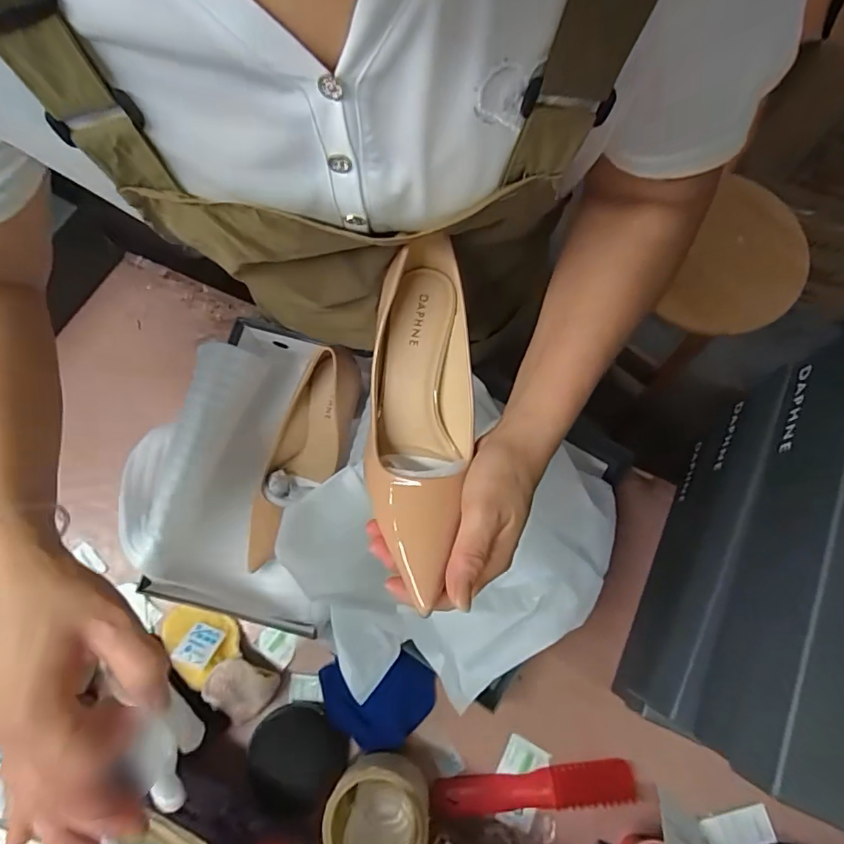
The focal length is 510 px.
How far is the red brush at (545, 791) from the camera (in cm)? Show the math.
Edge pixels: (429, 800), (636, 779)
Real size across the view ≈ 20.4 cm
Size in pixels = √((636 - 429)² + (800 - 779)²) = 208 px
Distance = focal length · real size / size in pixels = 510 · 20.4 / 208 = 50.0 cm
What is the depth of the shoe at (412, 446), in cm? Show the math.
Edge pixels: (440, 233), (412, 605)
Real size across the view ≈ 25.8 cm
Size in pixels = √((440 - 412)² + (605 - 233)²) = 373 px
Distance = focal length · real size / size in pixels = 510 · 25.8 / 373 = 35.3 cm
